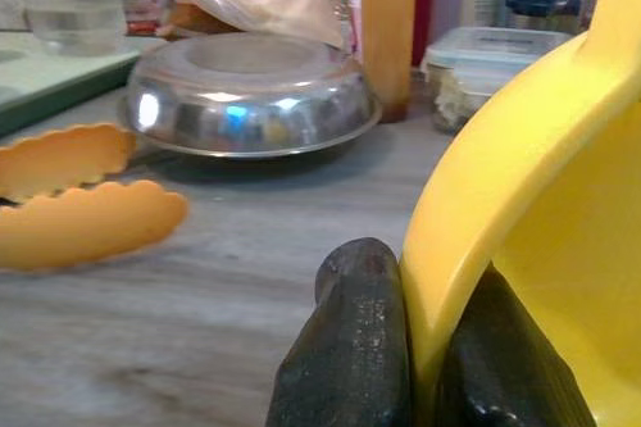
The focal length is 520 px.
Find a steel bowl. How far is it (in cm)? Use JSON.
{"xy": [240, 95], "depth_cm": 28.1}
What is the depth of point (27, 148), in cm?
25.8
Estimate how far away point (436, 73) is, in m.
0.355
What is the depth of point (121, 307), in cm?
19.1
